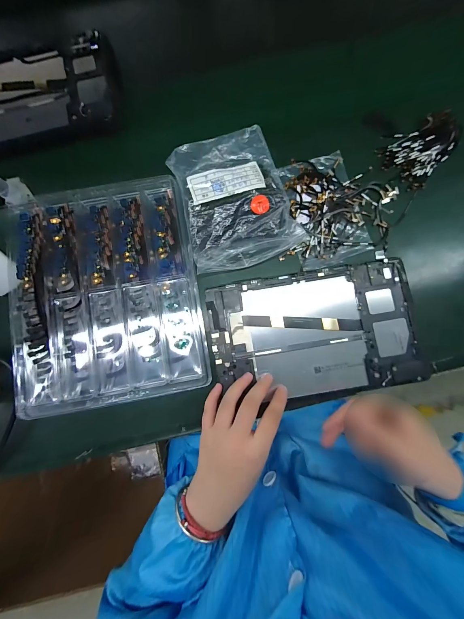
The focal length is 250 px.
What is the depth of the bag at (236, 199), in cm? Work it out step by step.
Endpoints: (217, 136), (255, 264)
Physical size: about 17.4 cm
Size in pixels = sqrt((255 - 217)^2 + (264 - 136)^2) = 134 px
Depth = focal length * physical size / size in pixels = 250 * 17.4 / 134 = 32.5 cm
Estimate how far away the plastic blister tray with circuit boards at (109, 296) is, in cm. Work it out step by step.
Endpoints: (81, 189), (116, 404)
Physical size: about 27.1 cm
Size in pixels = sqrt((116 - 81)^2 + (404 - 189)^2) = 218 px
Depth = focal length * physical size / size in pixels = 250 * 27.1 / 218 = 31.1 cm
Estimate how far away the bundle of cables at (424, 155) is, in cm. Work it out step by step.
Endpoints: (453, 114), (398, 176)
Physical size: about 11.1 cm
Size in pixels = sqrt((453 - 398)^2 + (176 - 114)^2) = 83 px
Depth = focal length * physical size / size in pixels = 250 * 11.1 / 83 = 33.4 cm
